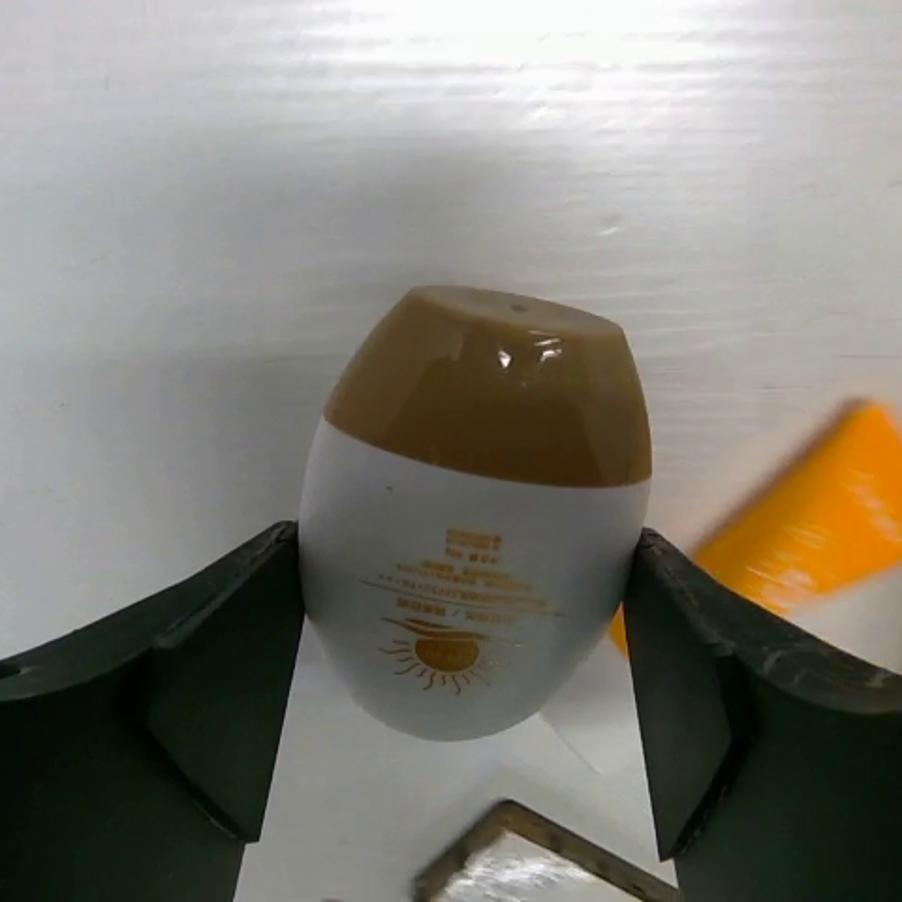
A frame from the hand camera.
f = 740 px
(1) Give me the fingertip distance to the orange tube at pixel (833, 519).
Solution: about 0.093 m
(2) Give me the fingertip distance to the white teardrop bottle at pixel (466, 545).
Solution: about 0.035 m
